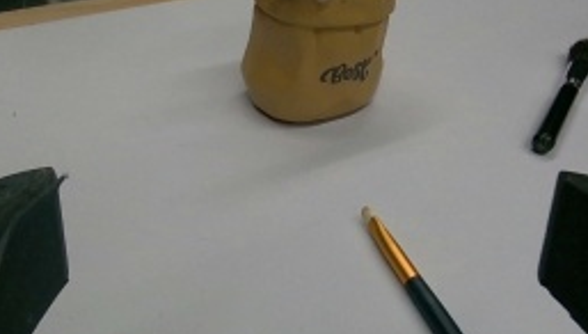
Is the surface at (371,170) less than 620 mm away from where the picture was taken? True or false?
true

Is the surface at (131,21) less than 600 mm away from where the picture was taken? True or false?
true

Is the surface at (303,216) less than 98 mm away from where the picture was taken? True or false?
false

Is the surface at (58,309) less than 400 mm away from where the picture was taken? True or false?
true

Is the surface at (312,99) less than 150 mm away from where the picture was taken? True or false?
false

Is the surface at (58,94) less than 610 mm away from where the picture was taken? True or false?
true

